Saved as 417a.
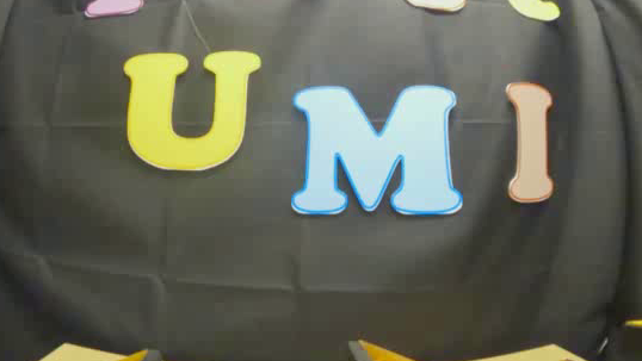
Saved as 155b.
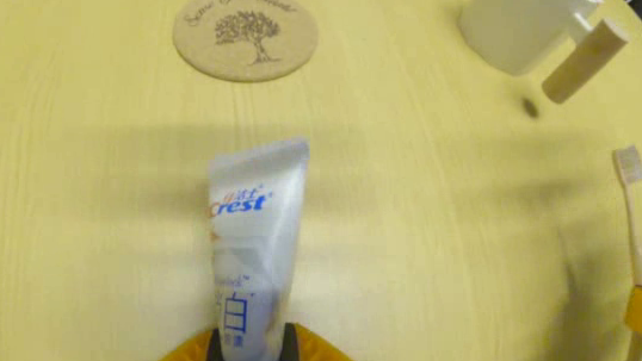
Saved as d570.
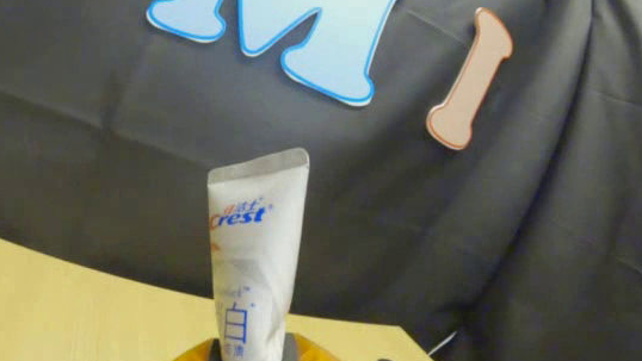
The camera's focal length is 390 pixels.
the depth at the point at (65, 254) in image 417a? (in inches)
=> 31.6 inches
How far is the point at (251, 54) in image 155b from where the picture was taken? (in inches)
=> 8.4 inches
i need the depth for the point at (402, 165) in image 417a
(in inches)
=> 36.1 inches
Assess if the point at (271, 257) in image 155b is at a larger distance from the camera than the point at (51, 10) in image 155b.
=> no
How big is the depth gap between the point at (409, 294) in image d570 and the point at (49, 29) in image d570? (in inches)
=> 19.1 inches
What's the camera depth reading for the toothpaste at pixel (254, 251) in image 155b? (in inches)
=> 4.4 inches
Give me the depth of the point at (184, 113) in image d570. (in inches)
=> 22.8 inches
